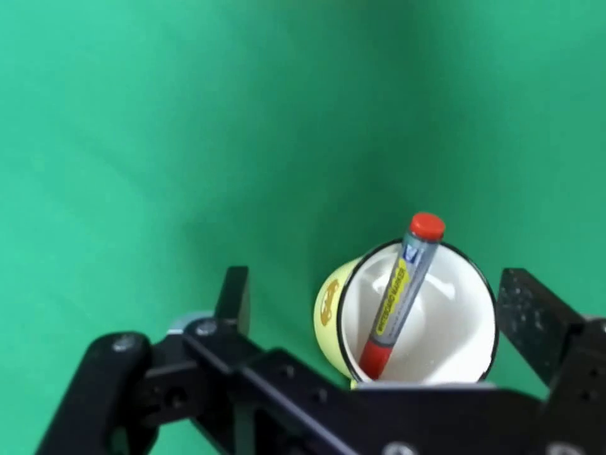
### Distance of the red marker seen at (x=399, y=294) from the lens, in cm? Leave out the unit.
25.9

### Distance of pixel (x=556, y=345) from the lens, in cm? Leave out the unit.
12.9

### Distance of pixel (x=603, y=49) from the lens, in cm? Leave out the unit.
42.0

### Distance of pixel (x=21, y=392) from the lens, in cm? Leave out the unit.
28.5

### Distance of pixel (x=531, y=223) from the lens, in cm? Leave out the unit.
37.7

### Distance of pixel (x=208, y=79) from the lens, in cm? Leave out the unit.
34.3

